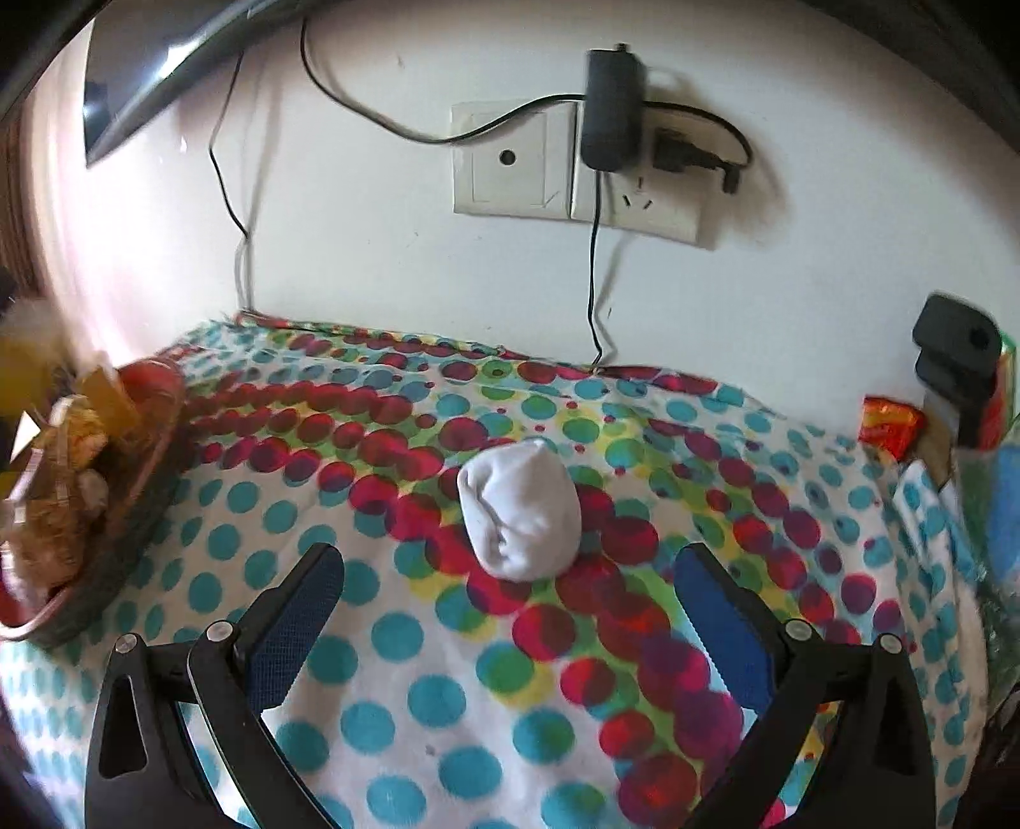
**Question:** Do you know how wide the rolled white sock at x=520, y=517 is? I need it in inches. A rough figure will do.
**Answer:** 2 inches.

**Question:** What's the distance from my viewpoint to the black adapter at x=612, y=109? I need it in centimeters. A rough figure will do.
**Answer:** 14 centimeters.

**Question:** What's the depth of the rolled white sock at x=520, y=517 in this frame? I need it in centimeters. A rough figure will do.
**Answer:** 16 centimeters.

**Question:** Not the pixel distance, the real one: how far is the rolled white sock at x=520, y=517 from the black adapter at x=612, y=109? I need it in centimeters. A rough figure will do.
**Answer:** 20 centimeters.

